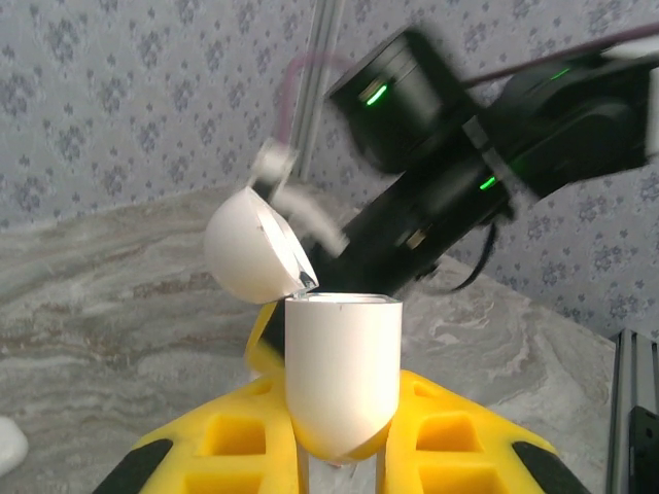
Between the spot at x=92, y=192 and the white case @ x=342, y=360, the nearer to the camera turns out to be the white case @ x=342, y=360.
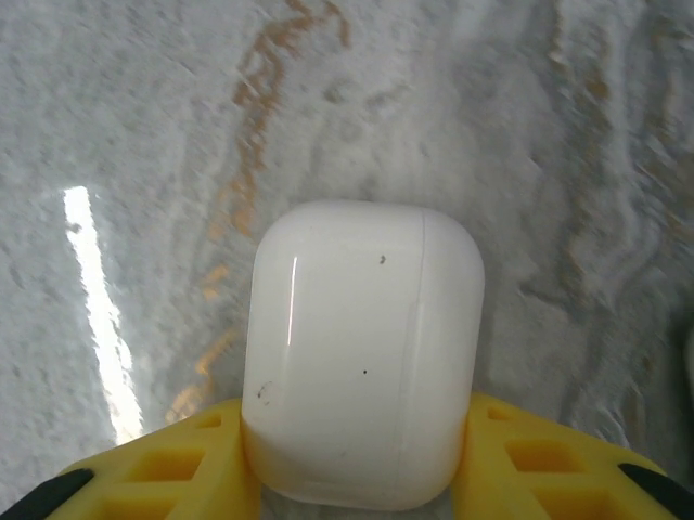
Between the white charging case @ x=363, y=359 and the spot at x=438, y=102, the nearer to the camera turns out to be the white charging case @ x=363, y=359.
